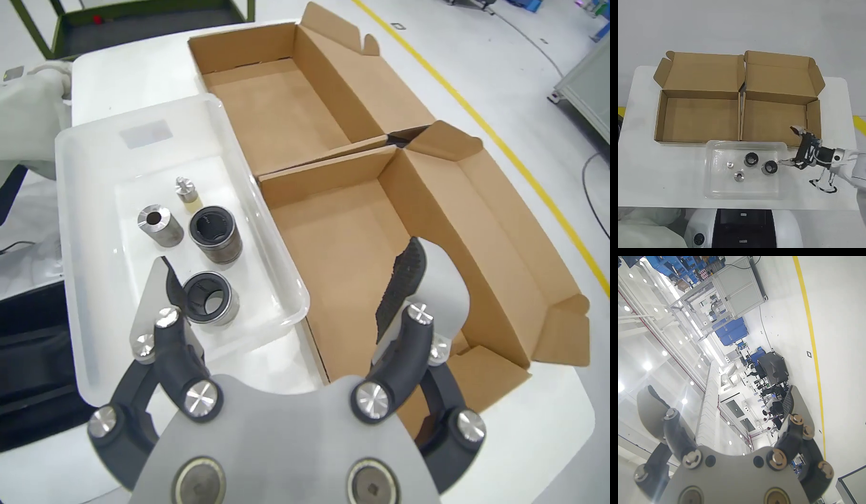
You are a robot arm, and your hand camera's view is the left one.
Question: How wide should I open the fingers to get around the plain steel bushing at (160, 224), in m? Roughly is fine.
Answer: Looks like 0.04 meters.

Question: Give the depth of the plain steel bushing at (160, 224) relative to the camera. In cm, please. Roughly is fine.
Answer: The depth is 26 centimeters.

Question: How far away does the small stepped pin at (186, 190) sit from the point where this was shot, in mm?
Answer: Estimated at 289 millimeters.

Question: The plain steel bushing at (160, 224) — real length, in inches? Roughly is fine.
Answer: That's around 2 inches.

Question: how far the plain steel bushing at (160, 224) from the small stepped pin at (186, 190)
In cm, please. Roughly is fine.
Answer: approx 5 centimeters

